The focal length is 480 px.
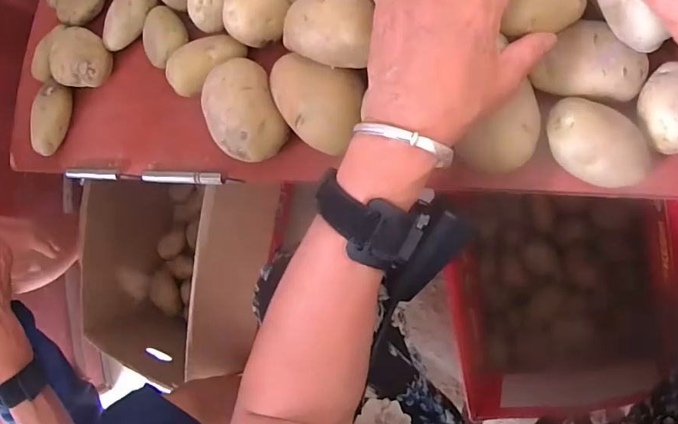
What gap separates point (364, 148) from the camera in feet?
0.82

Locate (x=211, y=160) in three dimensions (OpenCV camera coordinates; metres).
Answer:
(-0.117, -0.043, 0.413)

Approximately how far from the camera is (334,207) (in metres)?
0.26

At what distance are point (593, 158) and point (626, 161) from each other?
0.02 metres

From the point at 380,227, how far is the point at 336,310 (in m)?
0.05

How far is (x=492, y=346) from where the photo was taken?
0.63 metres

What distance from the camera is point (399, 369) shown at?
1.166 ft

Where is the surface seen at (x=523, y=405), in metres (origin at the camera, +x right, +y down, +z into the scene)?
(0.201, 0.231, 0.493)

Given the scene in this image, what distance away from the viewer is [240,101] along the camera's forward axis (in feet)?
1.13

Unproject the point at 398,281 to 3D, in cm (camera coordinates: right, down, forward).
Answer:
(3.7, 4.3, 29.6)

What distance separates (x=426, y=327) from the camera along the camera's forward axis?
764 millimetres

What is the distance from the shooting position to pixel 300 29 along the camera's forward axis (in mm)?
299

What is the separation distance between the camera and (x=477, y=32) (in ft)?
0.72

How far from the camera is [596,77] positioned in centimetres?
26.0
